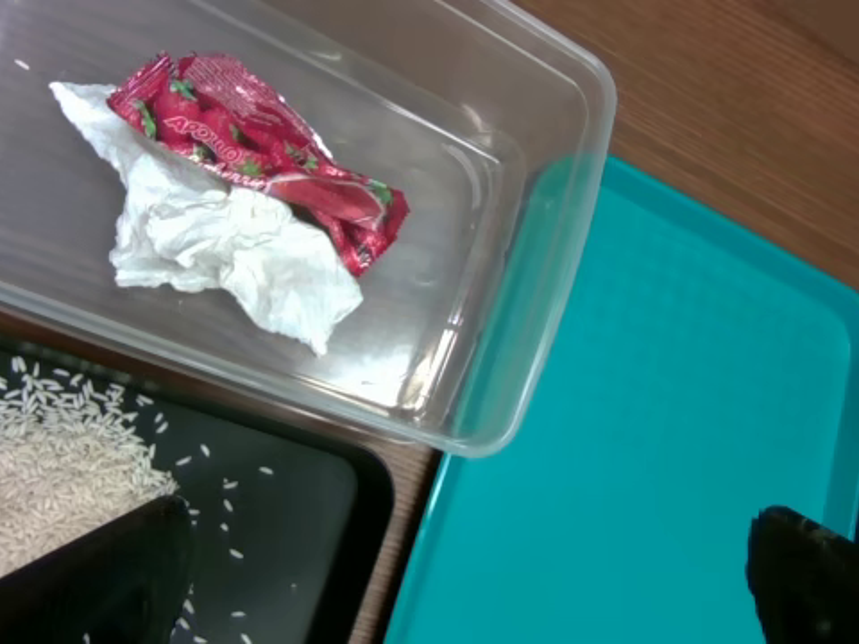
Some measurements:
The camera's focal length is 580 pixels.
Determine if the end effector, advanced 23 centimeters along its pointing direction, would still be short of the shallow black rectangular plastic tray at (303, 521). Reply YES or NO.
NO
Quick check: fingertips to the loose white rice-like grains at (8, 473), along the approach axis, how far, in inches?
4.8 inches
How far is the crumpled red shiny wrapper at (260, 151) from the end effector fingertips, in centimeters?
22.5 centimeters
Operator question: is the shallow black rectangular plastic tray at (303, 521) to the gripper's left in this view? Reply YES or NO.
YES
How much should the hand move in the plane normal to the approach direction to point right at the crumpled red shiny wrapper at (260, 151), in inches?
3.8 inches to the left; 1.0 inches up
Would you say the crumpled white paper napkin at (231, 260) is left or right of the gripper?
left
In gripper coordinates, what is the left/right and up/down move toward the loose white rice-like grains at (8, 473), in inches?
7.8 inches to the left; 3.7 inches down
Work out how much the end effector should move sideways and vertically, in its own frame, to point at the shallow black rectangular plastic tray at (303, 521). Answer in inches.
3.3 inches to the left; 5.7 inches down
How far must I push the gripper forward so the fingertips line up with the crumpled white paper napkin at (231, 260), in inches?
7.0 inches
